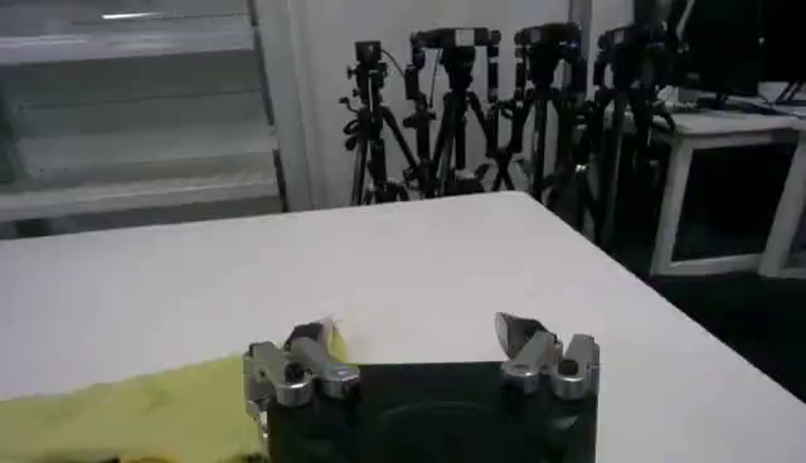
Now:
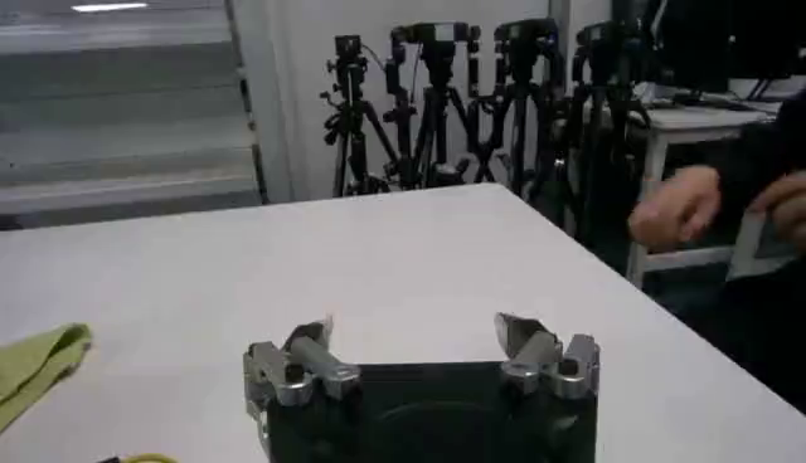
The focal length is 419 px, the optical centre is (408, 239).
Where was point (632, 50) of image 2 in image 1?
[657, 54]
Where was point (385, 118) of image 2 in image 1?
[405, 124]
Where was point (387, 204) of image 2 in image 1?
[404, 210]
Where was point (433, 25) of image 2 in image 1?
[454, 30]
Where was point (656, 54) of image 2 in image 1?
[681, 58]
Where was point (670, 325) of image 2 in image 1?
[705, 340]
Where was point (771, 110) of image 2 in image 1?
[801, 114]
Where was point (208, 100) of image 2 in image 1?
[229, 105]
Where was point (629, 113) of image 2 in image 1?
[652, 118]
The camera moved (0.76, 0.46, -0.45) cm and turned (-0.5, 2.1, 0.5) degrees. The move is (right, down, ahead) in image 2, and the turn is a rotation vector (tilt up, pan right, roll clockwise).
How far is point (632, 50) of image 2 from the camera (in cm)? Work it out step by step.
In image 1: (657, 54)
Lens distortion: small
Without the rotation = (657, 54) rotated by (0.5, -2.1, -0.5) degrees = (636, 51)
Disparity in x = 636 − 632 = 4 px, too small to triangulate
Depth by eye ≈ 116.9 cm
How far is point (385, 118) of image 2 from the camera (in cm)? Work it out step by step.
In image 1: (405, 124)
Lens distortion: small
Without the rotation = (405, 124) rotated by (0.5, -2.1, -0.5) degrees = (389, 120)
Disparity in x = 389 − 385 = 4 px, too small to triangulate
Depth by eye ≈ 118.8 cm
